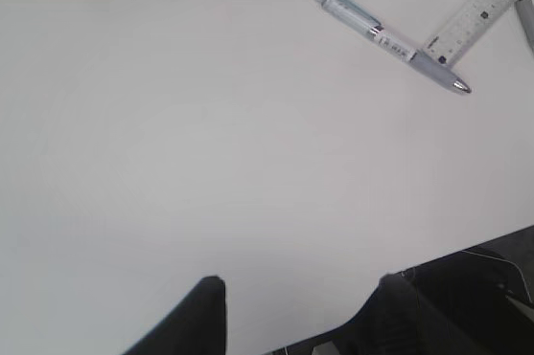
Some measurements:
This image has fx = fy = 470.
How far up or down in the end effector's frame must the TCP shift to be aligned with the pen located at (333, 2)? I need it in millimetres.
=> 74 up
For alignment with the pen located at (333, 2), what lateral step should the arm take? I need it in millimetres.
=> 26 to the right
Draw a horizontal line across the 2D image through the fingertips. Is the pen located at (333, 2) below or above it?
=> above
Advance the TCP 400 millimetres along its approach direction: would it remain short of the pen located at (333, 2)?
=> nope
